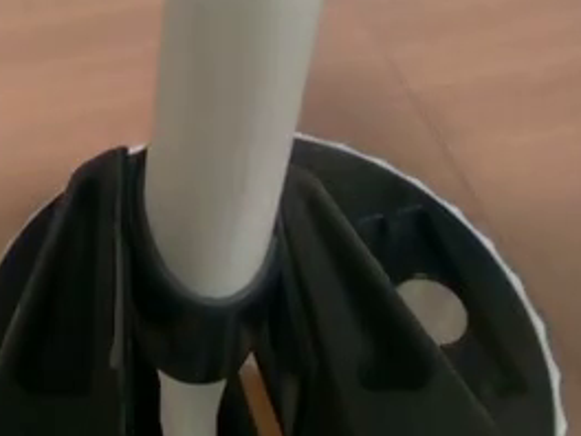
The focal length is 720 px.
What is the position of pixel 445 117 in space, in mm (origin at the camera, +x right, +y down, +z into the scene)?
(96, -64, 489)

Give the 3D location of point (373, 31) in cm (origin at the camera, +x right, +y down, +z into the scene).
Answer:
(5.5, -13.0, 52.2)

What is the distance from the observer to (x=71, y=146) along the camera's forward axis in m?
0.472

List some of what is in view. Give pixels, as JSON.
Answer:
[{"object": "white holder", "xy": [533, 384]}, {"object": "cream-handled utensil", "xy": [243, 49]}]

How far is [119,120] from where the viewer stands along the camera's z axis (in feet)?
1.612

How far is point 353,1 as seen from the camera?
53.4cm

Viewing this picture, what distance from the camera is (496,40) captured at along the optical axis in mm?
523

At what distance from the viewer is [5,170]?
45.7 cm

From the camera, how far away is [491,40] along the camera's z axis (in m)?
0.523

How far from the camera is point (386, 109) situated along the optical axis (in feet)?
1.598

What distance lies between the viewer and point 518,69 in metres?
0.507
